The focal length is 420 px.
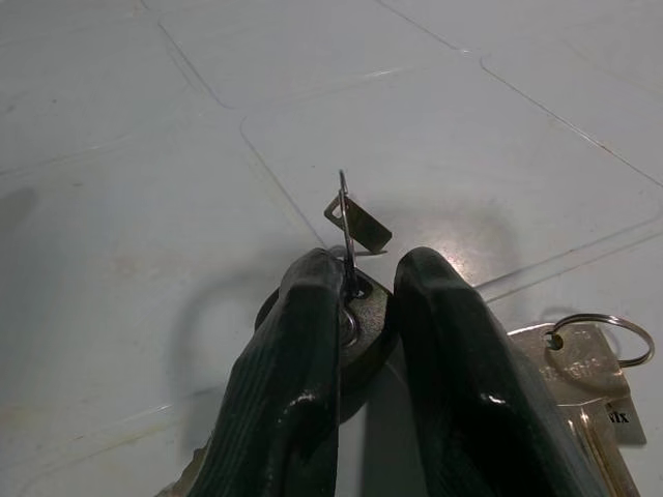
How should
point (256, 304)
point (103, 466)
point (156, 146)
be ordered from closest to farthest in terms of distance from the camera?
1. point (103, 466)
2. point (256, 304)
3. point (156, 146)

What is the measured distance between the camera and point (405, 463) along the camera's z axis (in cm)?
8.3

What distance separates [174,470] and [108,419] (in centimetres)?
2.0

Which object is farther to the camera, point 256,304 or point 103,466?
point 256,304

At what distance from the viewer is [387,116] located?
0.533ft

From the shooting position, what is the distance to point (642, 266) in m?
0.118

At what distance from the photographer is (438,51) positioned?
0.195m

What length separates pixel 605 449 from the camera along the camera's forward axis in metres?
0.084

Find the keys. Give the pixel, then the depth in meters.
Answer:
[580,362], 0.094 meters

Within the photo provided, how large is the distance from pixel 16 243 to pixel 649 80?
0.244 metres

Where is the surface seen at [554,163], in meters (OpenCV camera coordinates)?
(0.080, -0.029, 0.148)

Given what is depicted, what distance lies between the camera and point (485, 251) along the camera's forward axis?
4.82 inches

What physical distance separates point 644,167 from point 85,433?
18.5cm

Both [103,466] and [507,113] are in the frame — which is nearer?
[103,466]

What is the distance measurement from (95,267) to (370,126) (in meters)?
0.104

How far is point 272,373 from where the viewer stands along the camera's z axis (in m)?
0.061

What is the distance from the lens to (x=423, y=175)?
5.62 inches

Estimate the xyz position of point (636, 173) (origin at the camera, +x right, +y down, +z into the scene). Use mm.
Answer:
(106, -25, 144)
